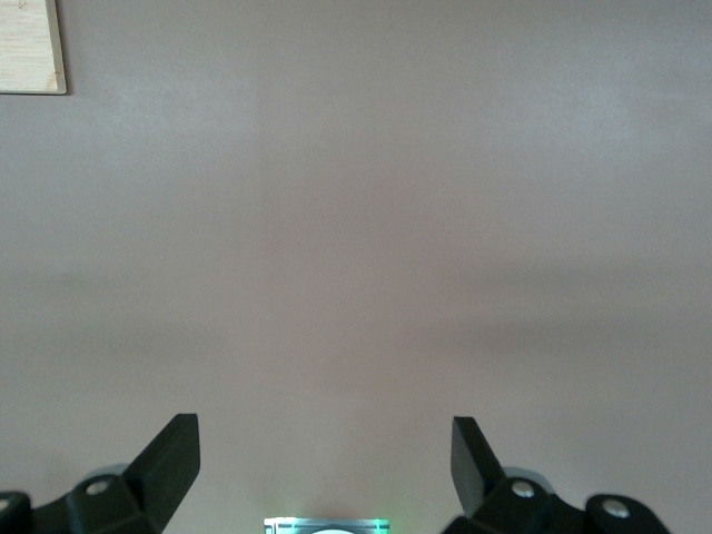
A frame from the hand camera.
Who is nearer to the camera, pixel x=372, y=463 or pixel x=155, y=506?
pixel x=155, y=506

Quick one: depth of pixel x=171, y=32 (centimetres)?
51.0 centimeters

Now find how far pixel x=209, y=165 is from pixel x=155, y=506. (in centimetres)
49.1 centimeters

what is distance of pixel x=534, y=176 to the camera
(in centimetres)
54.8 centimeters

Would you say pixel x=209, y=165 sits under 130 centimeters away from the camera? (Y/N)
Y

Kindly provide the distance between pixel x=520, y=503 and pixel x=372, y=463. (in centimetres)
60.1 centimeters

Between pixel x=520, y=503 and pixel x=13, y=364, which is nearer the lens?
pixel x=520, y=503

how far between pixel x=13, y=364 and pixel x=171, y=32
(in centimetres)
51.0 centimeters

